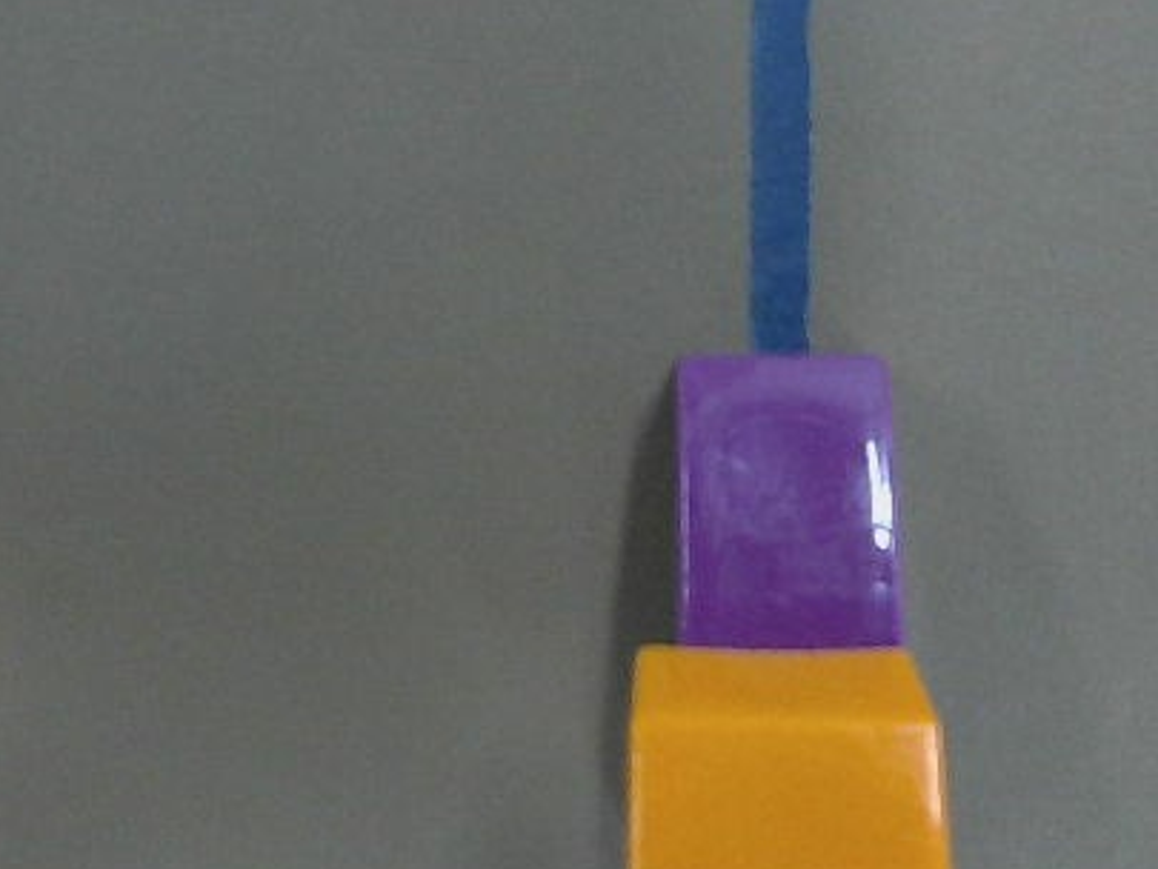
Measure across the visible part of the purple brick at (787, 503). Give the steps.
Physical span: about 3.1 cm
Edge pixels: (679, 503), (896, 503)
Span in pixels = 896 - 679 = 217 px
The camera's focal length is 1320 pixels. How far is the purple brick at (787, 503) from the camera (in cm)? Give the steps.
Distance = focal length * physical span / span in pixels = 1320 * 3.1 / 217 = 18.9 cm
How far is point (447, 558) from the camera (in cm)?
21.5
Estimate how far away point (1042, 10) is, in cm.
21.2
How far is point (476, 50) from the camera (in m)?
0.21
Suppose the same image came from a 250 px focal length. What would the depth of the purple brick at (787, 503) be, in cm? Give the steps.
Distance = focal length * physical span / span in pixels = 250 * 3.1 / 217 = 3.6 cm
